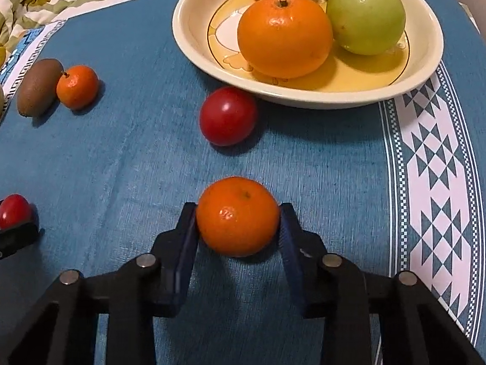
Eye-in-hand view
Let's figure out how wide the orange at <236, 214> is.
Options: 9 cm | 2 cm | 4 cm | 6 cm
4 cm
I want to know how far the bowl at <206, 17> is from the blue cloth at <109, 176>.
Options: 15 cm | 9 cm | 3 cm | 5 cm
15 cm
